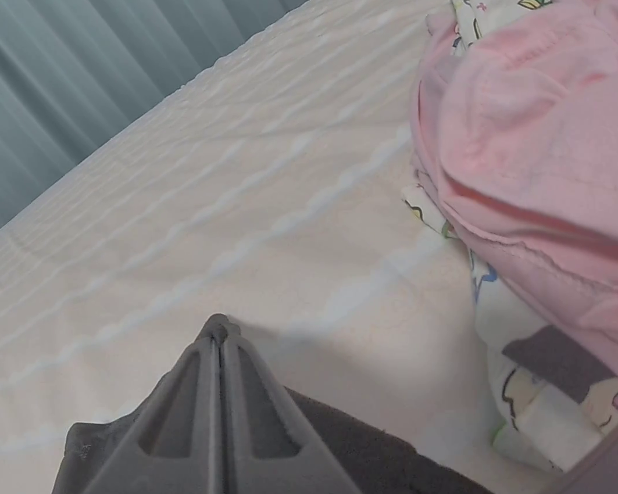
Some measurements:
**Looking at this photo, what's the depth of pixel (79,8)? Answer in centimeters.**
About 65.2 centimeters.

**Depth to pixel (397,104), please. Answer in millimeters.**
It's 242 millimeters away.

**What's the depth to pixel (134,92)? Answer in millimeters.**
It's 943 millimeters away.

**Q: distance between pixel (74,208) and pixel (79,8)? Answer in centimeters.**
My estimate is 90.2 centimeters.

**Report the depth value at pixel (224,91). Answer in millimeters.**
The camera is 493 millimeters from pixel (224,91).

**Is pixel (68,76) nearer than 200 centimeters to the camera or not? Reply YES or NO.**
YES.

